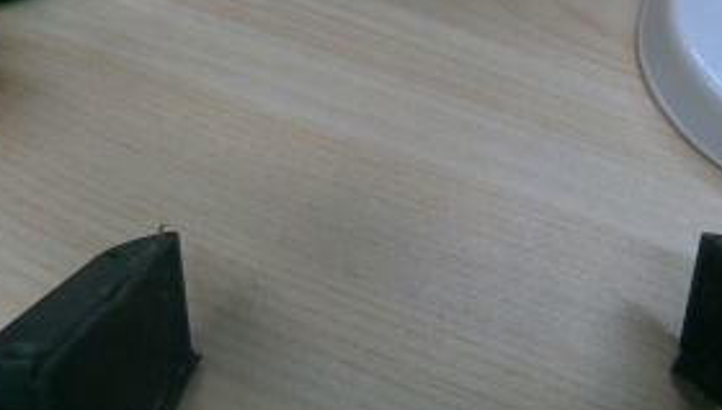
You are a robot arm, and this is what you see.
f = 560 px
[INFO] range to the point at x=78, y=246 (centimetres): 11.1
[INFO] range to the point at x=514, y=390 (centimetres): 9.3
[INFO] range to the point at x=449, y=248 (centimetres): 10.7
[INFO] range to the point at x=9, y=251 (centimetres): 11.1
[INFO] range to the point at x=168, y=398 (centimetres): 9.4
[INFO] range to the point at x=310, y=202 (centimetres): 11.3
